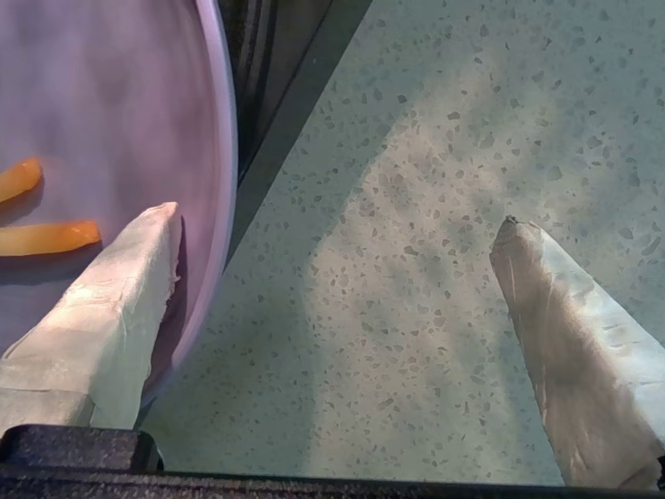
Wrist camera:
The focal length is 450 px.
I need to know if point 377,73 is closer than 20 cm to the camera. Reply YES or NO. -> YES
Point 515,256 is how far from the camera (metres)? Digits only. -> 0.114
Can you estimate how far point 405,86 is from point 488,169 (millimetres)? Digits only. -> 42
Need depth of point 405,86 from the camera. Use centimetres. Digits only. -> 16.2
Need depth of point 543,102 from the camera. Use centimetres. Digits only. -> 15.0
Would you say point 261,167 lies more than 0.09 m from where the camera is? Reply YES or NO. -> YES
